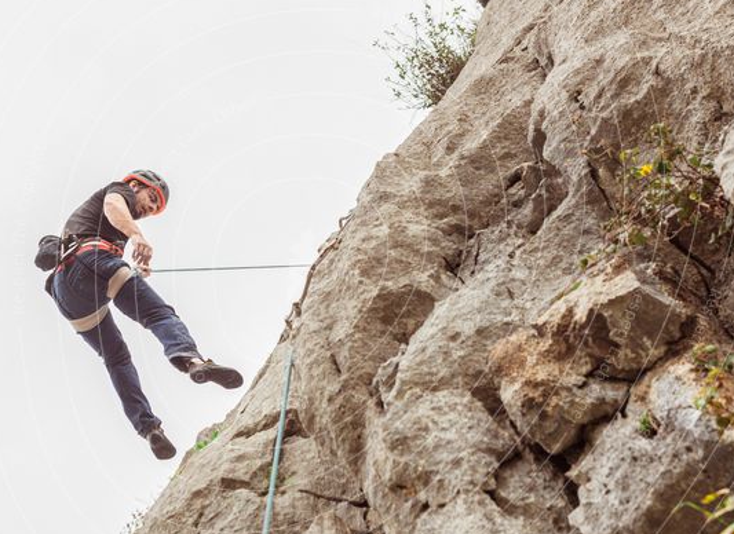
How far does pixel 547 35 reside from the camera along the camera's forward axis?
831 cm

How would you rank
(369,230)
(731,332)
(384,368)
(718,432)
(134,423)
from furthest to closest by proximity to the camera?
(134,423), (369,230), (384,368), (731,332), (718,432)

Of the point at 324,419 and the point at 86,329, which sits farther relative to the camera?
the point at 86,329

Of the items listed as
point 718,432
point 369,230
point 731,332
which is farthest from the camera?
point 369,230

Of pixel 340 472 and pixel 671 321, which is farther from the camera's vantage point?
pixel 340 472

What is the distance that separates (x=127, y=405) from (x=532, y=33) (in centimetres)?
560

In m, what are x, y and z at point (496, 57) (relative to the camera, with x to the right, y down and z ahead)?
(1.32, -2.15, 9.35)

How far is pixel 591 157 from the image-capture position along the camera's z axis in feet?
21.0

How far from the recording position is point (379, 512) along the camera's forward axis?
17.8ft

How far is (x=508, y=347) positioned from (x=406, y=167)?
293 centimetres

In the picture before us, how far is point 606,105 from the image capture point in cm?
646

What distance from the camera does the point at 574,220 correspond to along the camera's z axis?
21.0 feet

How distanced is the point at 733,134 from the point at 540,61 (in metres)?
3.28

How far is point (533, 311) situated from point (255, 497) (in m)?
2.49

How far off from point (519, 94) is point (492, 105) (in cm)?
28

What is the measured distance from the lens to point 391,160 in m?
8.06

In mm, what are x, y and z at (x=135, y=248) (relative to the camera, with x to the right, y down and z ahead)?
(-2371, -192, 8995)

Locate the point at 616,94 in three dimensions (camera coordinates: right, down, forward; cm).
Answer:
(173, -120, 643)

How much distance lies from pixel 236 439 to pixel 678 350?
3967 millimetres

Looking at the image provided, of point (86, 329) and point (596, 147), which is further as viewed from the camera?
point (86, 329)

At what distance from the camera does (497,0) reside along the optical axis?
11.8 meters

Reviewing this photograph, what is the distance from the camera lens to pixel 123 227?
364 inches

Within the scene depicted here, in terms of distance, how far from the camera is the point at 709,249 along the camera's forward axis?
5.46 m
